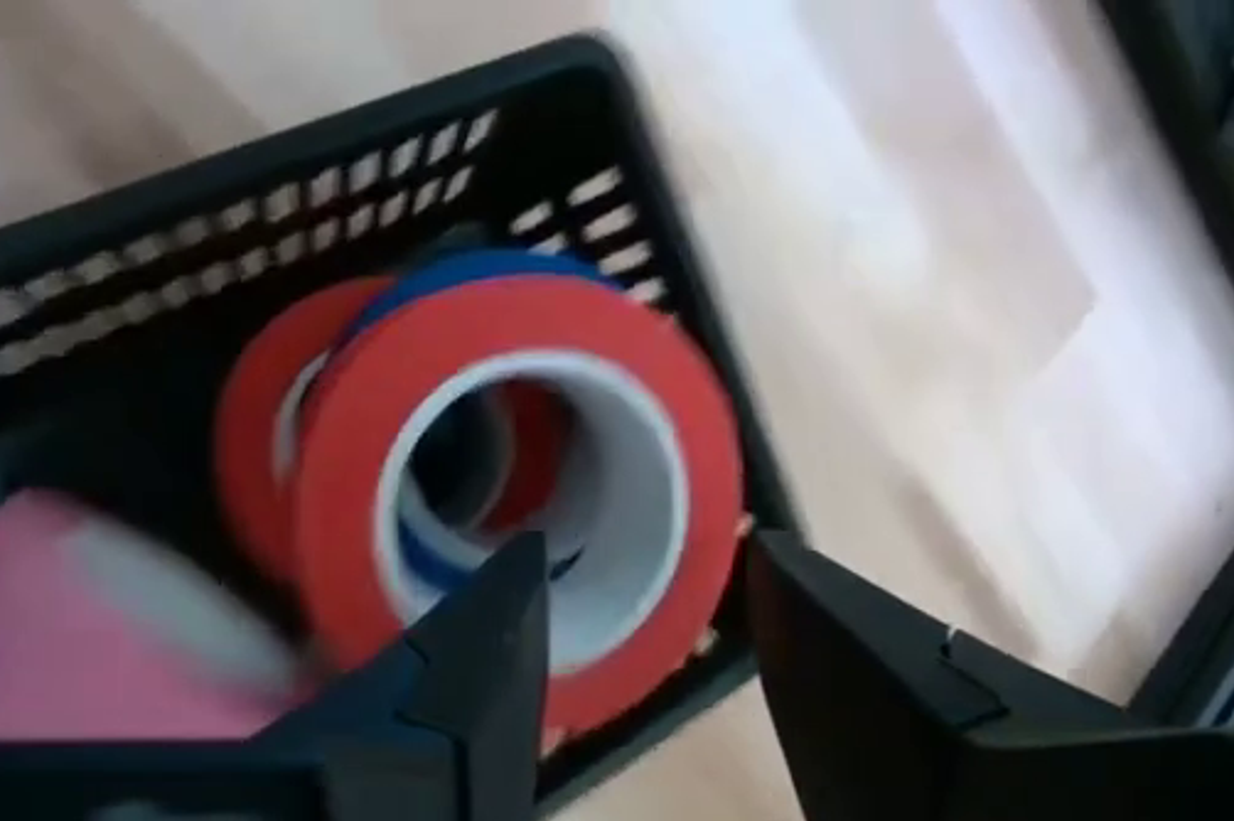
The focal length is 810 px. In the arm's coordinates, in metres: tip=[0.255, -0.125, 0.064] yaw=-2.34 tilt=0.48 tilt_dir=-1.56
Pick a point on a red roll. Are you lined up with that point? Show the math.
Red roll: at (522, 492)
Where the gripper would land: (595, 546)
Offset right in the image: about -0.008 m
Offset up in the image: about 0.008 m
Image right, in the arm's axes = (cos(yaw), sin(yaw)) = (cos(-2.34), sin(-2.34)) = (-0.696, -0.718)
Image up, in the arm's axes = (-sin(yaw), cos(yaw)) = (0.718, -0.696)
Move = offset right * image right + offset up * image up = -0.008 * (-0.696, -0.718) + 0.008 * (0.718, -0.696) = (0.011, 0.000) m
Target = tip + move = (0.255, -0.125) + (0.011, 0.000) = (0.266, -0.125) m
Length of the move = sqrt(0.011^2 + 0.000^2) = 0.011 m
Lined up (within 0.02 m)? 0.011 < 0.02, so yes
